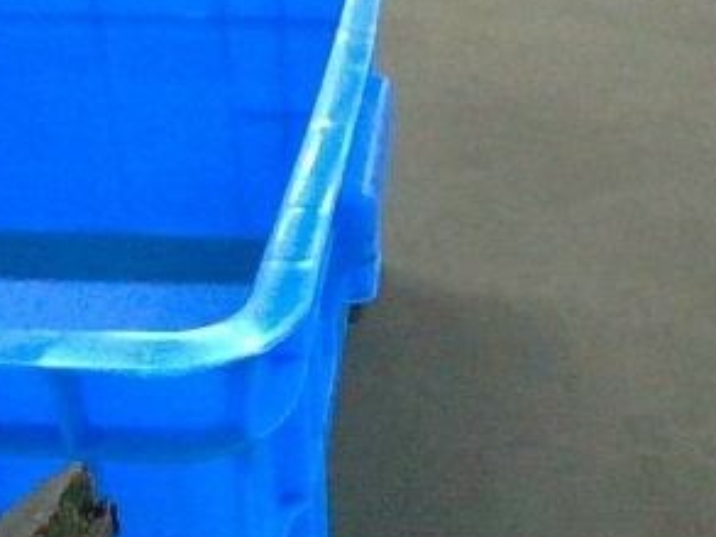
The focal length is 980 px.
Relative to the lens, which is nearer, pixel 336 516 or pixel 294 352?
pixel 294 352

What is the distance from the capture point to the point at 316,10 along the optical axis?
47.9 centimetres

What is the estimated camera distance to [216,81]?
50.3 centimetres

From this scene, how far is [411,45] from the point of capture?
2.993 ft

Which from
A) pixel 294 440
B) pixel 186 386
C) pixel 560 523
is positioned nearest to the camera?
pixel 186 386

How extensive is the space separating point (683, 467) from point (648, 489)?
0.02 metres

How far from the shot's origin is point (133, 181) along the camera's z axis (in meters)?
0.54

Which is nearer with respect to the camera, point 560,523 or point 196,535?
point 196,535

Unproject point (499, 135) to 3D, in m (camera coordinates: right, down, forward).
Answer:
(0.106, -0.099, 0.724)

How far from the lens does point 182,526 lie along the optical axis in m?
0.23

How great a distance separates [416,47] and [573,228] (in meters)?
0.37

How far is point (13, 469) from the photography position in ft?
0.72

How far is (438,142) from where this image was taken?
0.71 metres

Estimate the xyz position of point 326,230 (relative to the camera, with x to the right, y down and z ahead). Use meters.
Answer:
(-0.008, -0.010, 0.254)

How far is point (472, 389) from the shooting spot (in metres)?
0.45

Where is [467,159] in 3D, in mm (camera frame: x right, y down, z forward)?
(78, -76, 685)

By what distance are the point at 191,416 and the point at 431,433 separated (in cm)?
22.3

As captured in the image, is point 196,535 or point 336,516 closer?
point 196,535

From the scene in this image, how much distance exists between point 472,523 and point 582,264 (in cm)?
21.9

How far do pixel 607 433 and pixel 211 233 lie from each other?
0.812ft

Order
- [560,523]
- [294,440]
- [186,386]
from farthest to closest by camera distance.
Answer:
1. [560,523]
2. [294,440]
3. [186,386]

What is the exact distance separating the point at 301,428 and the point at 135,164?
31.7cm

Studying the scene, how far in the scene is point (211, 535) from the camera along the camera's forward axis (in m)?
0.23
